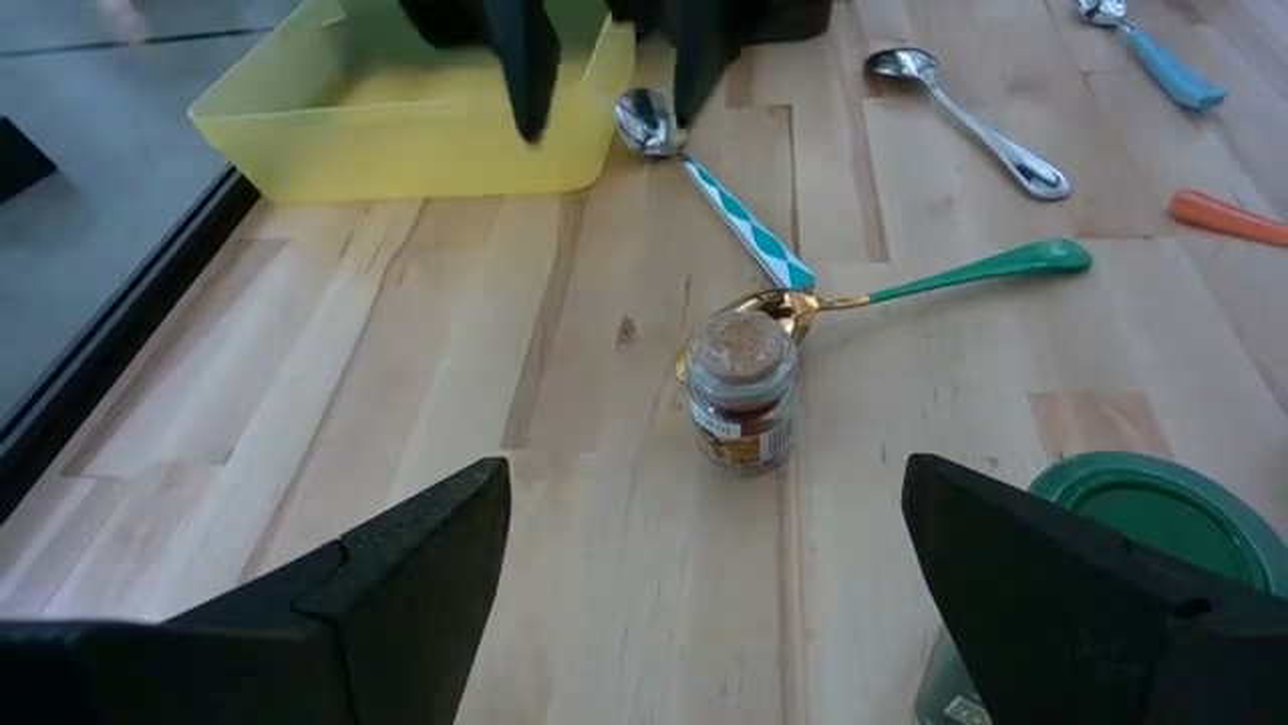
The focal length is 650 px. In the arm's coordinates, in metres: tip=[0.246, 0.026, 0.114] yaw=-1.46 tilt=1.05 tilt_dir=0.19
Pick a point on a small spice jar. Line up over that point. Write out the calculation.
Small spice jar: at (739, 349)
Going straight down, the gripper lands at: (742, 686)
Offset right in the picture: about 0.009 m
Offset up in the picture: about 0.093 m
Picture right, in the arm's axes = (cos(yaw), sin(yaw)) = (cos(-1.46), sin(-1.46)) = (0.111, -0.994)
Picture up, in the arm's axes = (-sin(yaw), cos(yaw)) = (0.994, 0.111)
Move = offset right * picture right + offset up * picture up = 0.009 * (0.111, -0.994) + 0.093 * (0.994, 0.111) = (0.093, 0.001) m
New position = tip + move = (0.246, 0.026) + (0.093, 0.001) = (0.339, 0.027) m
Length of the move = sqrt(0.093^2 + 0.001^2) = 0.093 m
Lined up to begin with (within 0.02 m)? 0.093 >= 0.02, so no
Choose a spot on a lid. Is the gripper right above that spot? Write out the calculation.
Lid: at (1142, 494)
Going straight down, the gripper lands at: (742, 686)
Offset right in the picture: about 0.081 m
Offset up in the picture: about 0.005 m
Picture right, in the arm's axes = (cos(yaw), sin(yaw)) = (cos(-1.46), sin(-1.46)) = (0.111, -0.994)
Picture up, in the arm's axes = (-sin(yaw), cos(yaw)) = (0.994, 0.111)
Move = offset right * picture right + offset up * picture up = 0.081 * (0.111, -0.994) + 0.005 * (0.994, 0.111) = (0.014, -0.080) m
New position = tip + move = (0.246, 0.026) + (0.014, -0.080) = (0.260, -0.054) m
Length of the move = sqrt(0.014^2 + (-0.080)^2) = 0.081 m
Lined up (within 0.02 m)? 0.081 >= 0.02, so no
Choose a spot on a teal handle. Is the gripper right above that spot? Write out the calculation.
Teal handle: at (1053, 254)
Going straight down, the gripper lands at: (742, 686)
Offset right in the picture: about 0.157 m
Offset up in the picture: about 0.173 m
Picture right, in the arm's axes = (cos(yaw), sin(yaw)) = (cos(-1.46), sin(-1.46)) = (0.111, -0.994)
Picture up, in the arm's axes = (-sin(yaw), cos(yaw)) = (0.994, 0.111)
Move = offset right * picture right + offset up * picture up = 0.157 * (0.111, -0.994) + 0.173 * (0.994, 0.111) = (0.189, -0.137) m
New position = tip + move = (0.246, 0.026) + (0.189, -0.137) = (0.435, -0.111) m
Length of the move = sqrt(0.189^2 + (-0.137)^2) = 0.233 m
Lined up (within 0.02 m)? 0.233 >= 0.02, so no
